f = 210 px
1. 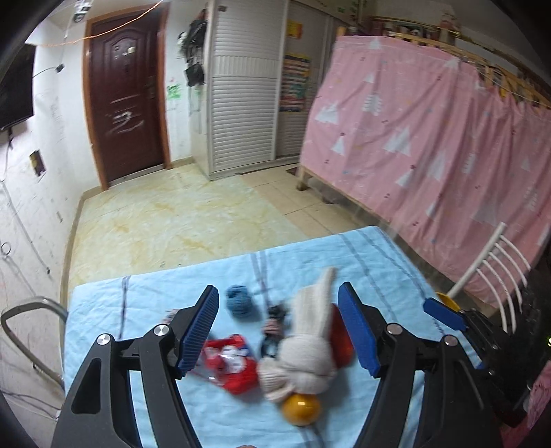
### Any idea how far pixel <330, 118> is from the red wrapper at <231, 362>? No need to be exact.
~1.69 m

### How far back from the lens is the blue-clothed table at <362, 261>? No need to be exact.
~0.33 m

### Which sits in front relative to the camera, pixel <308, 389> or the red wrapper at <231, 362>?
pixel <308, 389>

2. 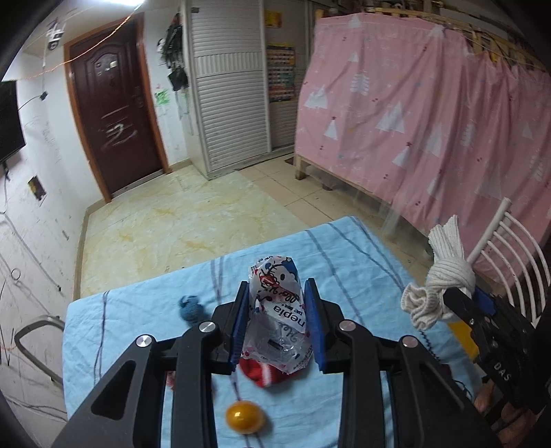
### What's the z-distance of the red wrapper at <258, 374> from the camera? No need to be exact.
~0.18 m

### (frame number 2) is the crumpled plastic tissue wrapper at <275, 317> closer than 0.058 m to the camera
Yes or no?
no

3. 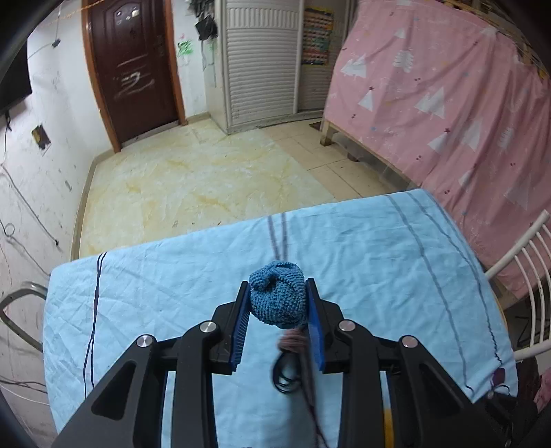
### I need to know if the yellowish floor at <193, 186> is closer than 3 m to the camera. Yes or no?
yes

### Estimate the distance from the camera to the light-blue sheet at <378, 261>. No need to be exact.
~0.20 m

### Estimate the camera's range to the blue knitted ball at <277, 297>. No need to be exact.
~0.11 m

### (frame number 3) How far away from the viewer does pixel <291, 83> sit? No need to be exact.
~1.66 m

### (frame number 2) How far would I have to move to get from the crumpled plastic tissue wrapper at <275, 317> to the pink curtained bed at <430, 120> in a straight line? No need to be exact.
~1.34 m

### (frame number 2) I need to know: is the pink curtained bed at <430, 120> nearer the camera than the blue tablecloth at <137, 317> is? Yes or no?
no

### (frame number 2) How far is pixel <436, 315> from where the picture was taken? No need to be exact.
~0.14 m

